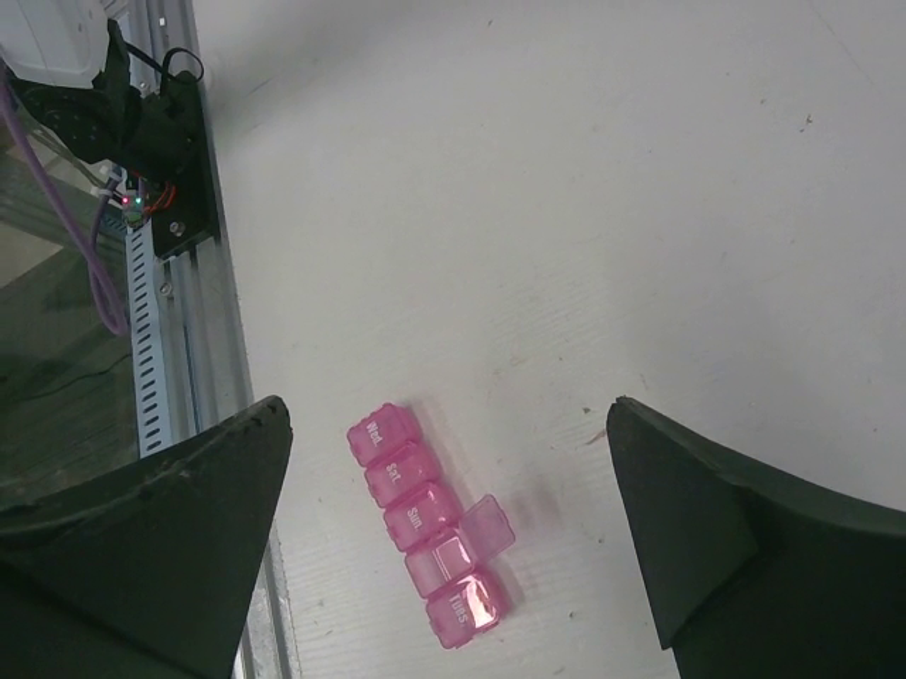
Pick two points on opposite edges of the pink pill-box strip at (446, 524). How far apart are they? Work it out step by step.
Real size ≈ 14.0 cm
Opposite edges: (391, 403), (493, 625)
Size in the image = √((493 − 391)² + (625 − 403)²) = 244 px
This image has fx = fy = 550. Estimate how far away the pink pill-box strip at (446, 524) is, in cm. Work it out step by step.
Distance = focal length × real size ÷ size in the image = 550 × 14.0 ÷ 244 = 31.6 cm
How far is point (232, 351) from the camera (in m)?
0.445
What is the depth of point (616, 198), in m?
0.344
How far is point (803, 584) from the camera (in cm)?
6.7
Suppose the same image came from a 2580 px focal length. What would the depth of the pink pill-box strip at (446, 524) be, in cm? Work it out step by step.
Distance = focal length × real size ÷ size in the image = 2580 × 14.0 ÷ 244 = 148.0 cm
